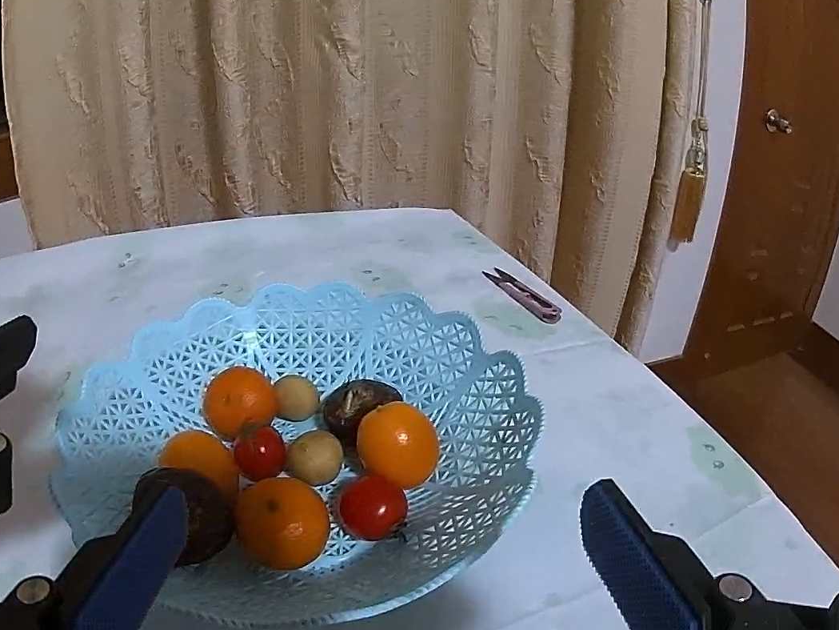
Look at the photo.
> The orange at <395, 436> is the target. Which way does the dark fruit at <209, 508> have to move in the image to reach it, right or left?
right
> Using the dark fruit at <209, 508> as the anchor, say whether the red fruit at <369, 504> is right or left of it in the image.
right
> width of the red fruit at <369, 504> more than 70 millimeters? True or false?
false
> does moving the red fruit at <369, 504> to the blue basket at <329, 335> mean bringing it closer to the camera or farther from the camera?
farther
> The blue basket at <329, 335> is the goal: which vertical direction on screen gets the red fruit at <369, 504> there?
up
> relative to the camera, is the dark fruit at <209, 508> farther or closer than the blue basket at <329, 335>?
closer
> The dark fruit at <209, 508> doesn't move. Which direction in the frame, up or down, does the blue basket at <329, 335> have to travel to reach it?
down
> quick one: in the image, would the orange at <395, 436> go down or up to get to the blue basket at <329, 335>?
up
